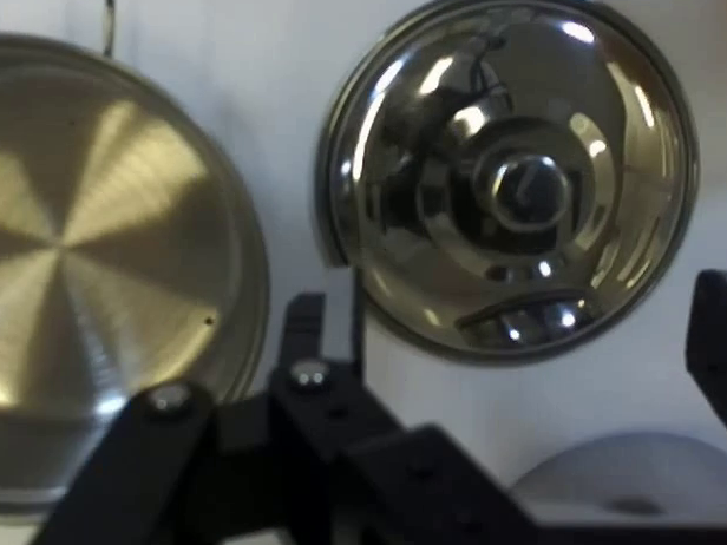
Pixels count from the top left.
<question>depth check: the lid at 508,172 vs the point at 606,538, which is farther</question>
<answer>the lid at 508,172</answer>
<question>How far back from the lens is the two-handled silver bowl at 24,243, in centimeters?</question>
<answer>19.4 centimeters</answer>
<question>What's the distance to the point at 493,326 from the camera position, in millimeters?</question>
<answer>184 millimeters</answer>
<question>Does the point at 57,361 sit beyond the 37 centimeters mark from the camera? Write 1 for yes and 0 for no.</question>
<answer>0</answer>
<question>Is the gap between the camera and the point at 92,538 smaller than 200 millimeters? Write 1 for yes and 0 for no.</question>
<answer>1</answer>
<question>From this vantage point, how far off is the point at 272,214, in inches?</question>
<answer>8.0 inches</answer>
